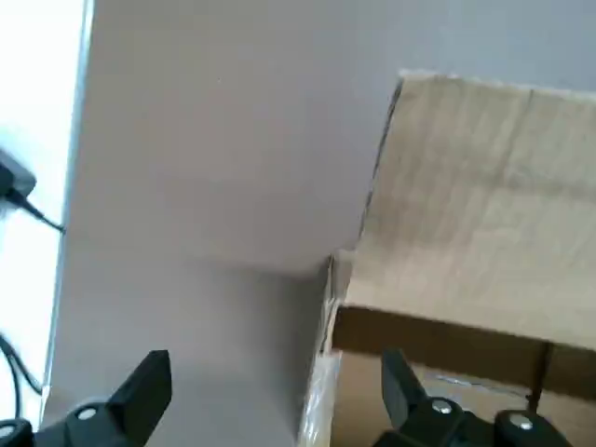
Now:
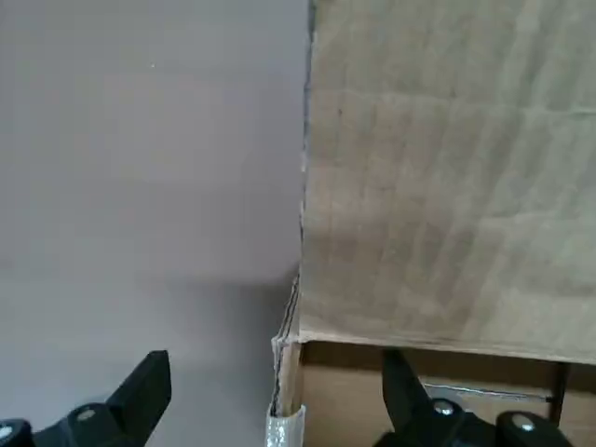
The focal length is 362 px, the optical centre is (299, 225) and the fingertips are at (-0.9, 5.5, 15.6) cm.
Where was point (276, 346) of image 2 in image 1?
[328, 306]
